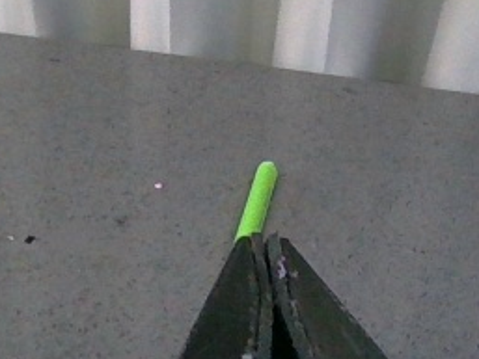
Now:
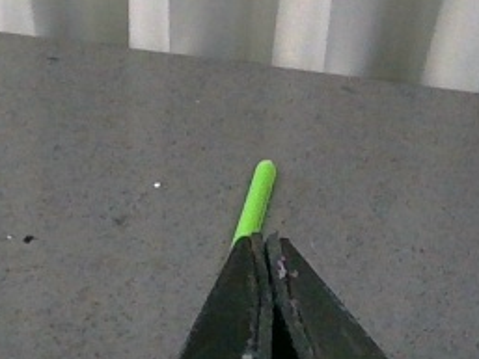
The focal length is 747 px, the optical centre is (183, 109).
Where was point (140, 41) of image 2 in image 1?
[142, 43]
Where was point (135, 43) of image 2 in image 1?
[136, 44]
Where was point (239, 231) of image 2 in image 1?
[240, 232]
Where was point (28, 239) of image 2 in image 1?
[30, 239]
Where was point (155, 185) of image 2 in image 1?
[156, 186]
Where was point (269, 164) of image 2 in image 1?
[270, 165]
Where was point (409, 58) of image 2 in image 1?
[409, 60]
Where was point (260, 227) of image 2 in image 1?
[260, 228]
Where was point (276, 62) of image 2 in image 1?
[277, 63]
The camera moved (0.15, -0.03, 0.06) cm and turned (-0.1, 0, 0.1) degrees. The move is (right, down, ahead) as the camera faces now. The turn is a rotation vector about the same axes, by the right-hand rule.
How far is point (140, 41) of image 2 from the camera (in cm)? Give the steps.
Same point in image 1: (142, 43)
Lens distortion: small
With the camera's turn undone = (142, 43) rotated by (0.1, 0, -0.1) degrees = (142, 42)
Shift in x = 142 − 140 = 2 px, too small to triangulate
Depth by eye ≈ 73.4 cm
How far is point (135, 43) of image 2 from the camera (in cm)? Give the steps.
Same point in image 1: (136, 44)
Lens distortion: small
With the camera's turn undone = (136, 44) rotated by (0.1, 0, -0.1) degrees = (136, 43)
Shift in x = 136 − 135 = 1 px, too small to triangulate
Depth by eye ≈ 74.1 cm
